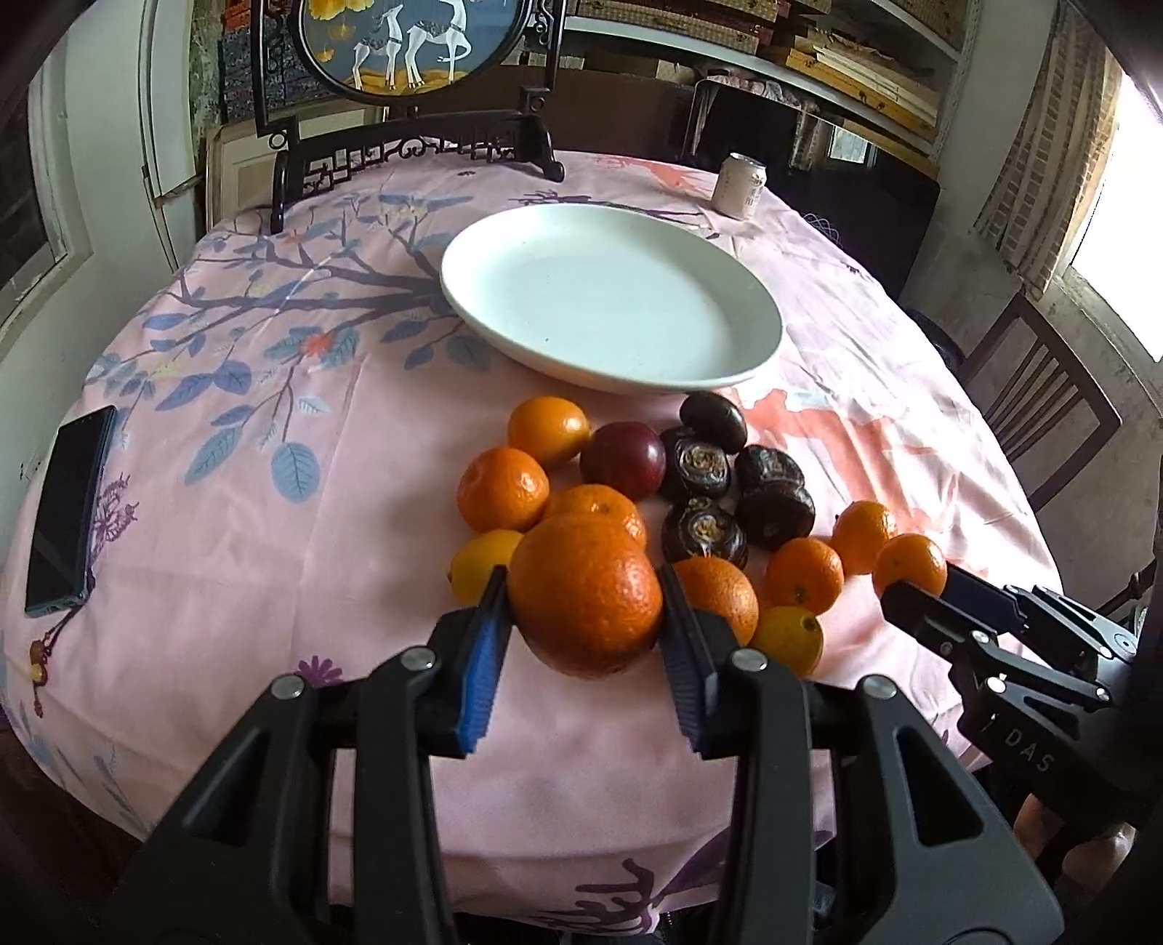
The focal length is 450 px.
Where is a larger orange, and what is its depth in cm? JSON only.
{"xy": [583, 585], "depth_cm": 9.5}
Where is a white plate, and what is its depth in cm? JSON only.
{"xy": [595, 296], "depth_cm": 32.4}
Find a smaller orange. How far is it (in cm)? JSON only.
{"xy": [914, 559], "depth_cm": 14.0}
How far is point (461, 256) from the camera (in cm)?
29.8
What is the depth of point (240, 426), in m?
0.21
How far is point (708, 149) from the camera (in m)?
1.06
